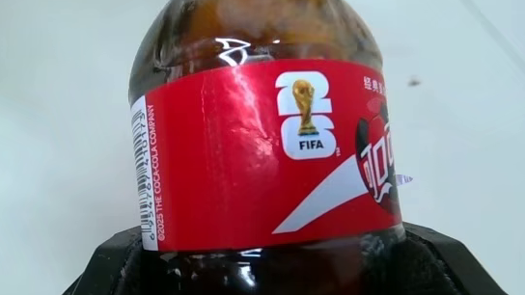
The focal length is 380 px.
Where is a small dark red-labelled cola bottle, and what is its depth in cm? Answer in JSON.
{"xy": [270, 214], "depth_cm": 6.9}
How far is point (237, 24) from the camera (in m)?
0.074
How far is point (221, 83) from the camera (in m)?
0.071
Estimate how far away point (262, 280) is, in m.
0.068
